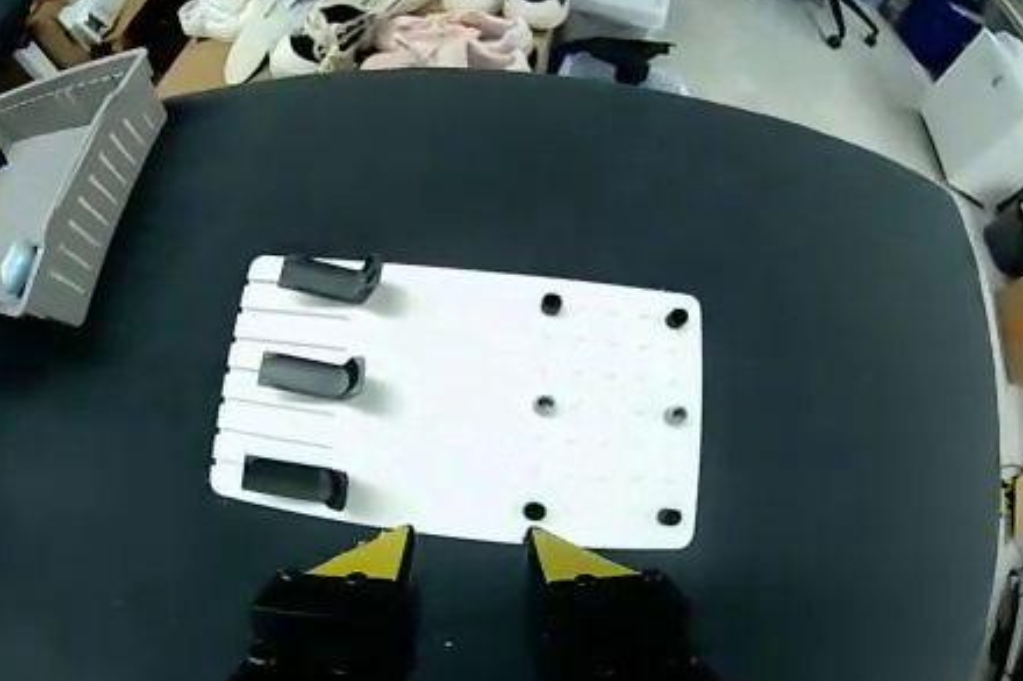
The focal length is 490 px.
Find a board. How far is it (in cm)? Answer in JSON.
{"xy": [463, 391], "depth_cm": 28.5}
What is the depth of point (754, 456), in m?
0.276
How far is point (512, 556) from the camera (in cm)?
26.7
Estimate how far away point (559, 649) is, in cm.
8.3
